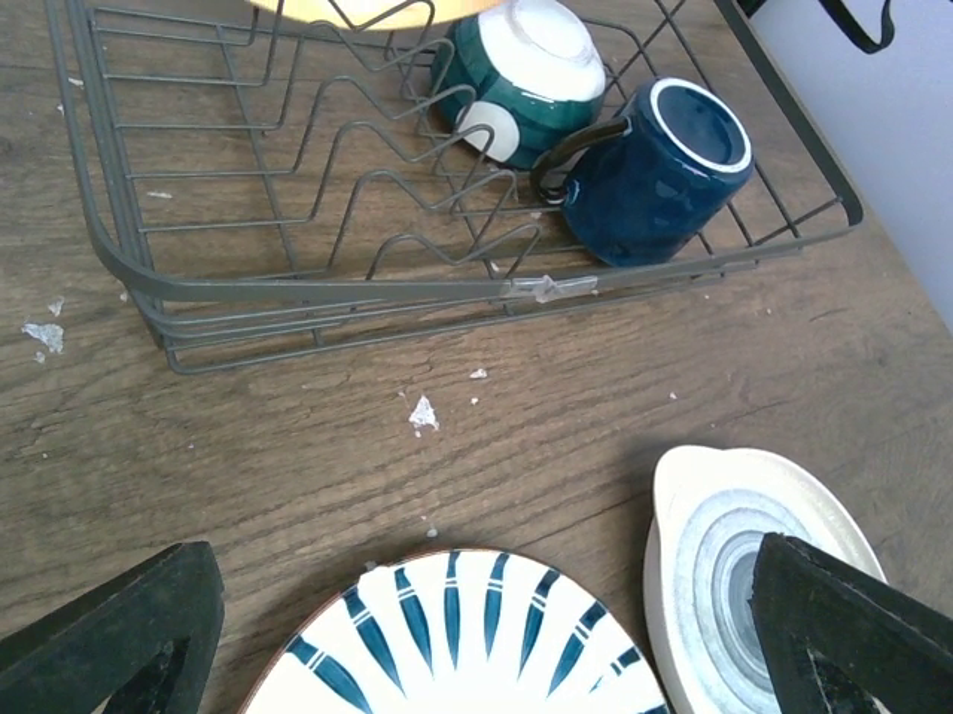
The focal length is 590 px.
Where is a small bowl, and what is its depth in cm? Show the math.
Location: (529, 67)
Endpoints: (451, 126), (584, 27)
Span in pixels = √((584 − 451)² + (126 − 27)²) = 166 px
Real span ≈ 10.4 cm
Depth = focal length × real span ÷ span in pixels = 590 × 10.4 ÷ 166 = 37.0 cm
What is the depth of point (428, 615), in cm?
24.7
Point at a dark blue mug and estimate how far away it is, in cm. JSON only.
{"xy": [655, 171], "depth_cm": 32.0}
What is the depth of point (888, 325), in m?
0.56
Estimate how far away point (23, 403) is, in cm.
22.2
